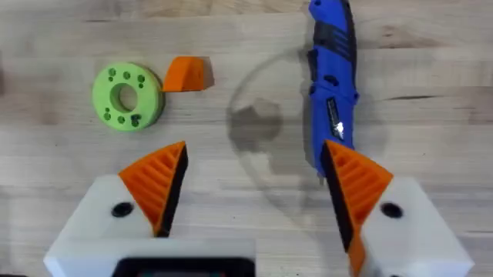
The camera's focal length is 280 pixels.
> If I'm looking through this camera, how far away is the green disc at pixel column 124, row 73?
about 35.5 cm
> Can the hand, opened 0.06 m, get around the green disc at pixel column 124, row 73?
no
